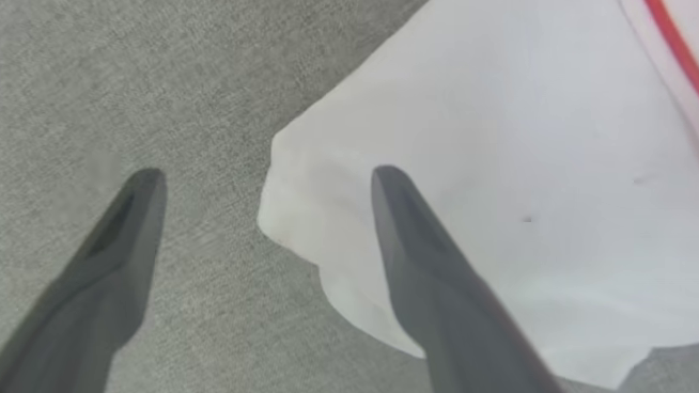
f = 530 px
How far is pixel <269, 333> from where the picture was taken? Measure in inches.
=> I'd estimate 6.6in.
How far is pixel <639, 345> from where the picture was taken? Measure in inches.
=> I'd estimate 6.3in.
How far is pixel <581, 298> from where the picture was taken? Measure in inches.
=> I'd estimate 6.0in.
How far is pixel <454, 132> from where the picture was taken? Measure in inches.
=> I'd estimate 5.8in.
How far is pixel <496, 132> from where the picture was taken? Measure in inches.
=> I'd estimate 5.8in.
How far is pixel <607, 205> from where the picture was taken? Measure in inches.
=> I'd estimate 5.9in.
